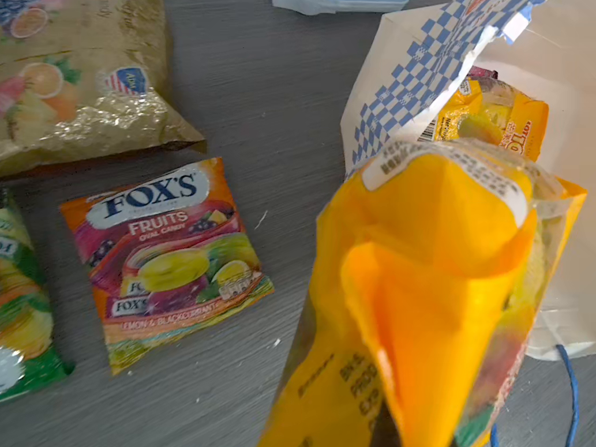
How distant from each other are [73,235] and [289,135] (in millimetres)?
220

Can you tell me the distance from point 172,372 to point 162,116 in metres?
0.214

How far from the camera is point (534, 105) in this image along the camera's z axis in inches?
13.33

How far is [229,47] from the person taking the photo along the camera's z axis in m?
0.513

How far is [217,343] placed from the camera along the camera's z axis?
0.397m

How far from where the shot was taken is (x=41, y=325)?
14.51 inches

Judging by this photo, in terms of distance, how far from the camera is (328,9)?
53.0 centimetres

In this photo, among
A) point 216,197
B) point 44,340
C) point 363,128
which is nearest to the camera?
point 363,128

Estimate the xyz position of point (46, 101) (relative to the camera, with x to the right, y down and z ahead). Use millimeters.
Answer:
(-202, -99, 387)

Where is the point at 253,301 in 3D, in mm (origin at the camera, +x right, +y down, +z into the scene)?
(-35, 66, 390)

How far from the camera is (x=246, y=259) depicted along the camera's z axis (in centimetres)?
40.3

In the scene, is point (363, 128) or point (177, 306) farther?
point (177, 306)

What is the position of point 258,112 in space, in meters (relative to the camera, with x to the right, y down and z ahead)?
(-0.043, -0.126, 0.484)

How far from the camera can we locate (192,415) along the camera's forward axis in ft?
1.236

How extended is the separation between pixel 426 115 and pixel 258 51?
0.388 metres

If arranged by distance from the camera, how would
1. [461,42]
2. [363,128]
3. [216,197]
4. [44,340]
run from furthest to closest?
[216,197]
[44,340]
[363,128]
[461,42]

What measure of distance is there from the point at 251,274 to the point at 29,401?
0.579 ft

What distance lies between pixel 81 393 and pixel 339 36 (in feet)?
1.540

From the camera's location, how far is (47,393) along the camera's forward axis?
0.379m

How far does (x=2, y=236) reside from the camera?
362 millimetres

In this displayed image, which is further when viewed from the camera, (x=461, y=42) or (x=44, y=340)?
(x=44, y=340)

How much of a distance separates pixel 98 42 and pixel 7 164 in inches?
4.85

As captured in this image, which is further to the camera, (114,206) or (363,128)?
(114,206)
